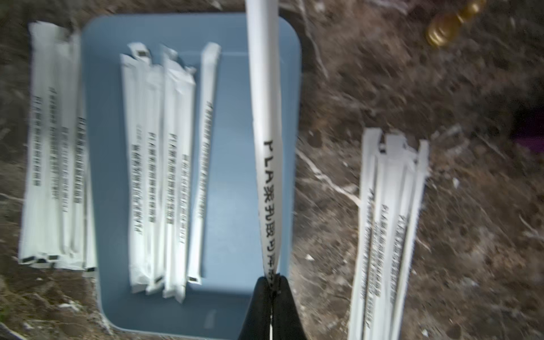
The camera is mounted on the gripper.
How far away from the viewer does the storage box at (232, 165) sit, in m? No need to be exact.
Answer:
0.20
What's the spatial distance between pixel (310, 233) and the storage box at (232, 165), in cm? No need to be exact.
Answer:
11
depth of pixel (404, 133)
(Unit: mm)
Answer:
189
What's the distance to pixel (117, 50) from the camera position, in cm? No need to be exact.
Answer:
18
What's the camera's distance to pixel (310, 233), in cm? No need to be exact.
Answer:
21
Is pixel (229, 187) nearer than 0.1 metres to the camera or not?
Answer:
No
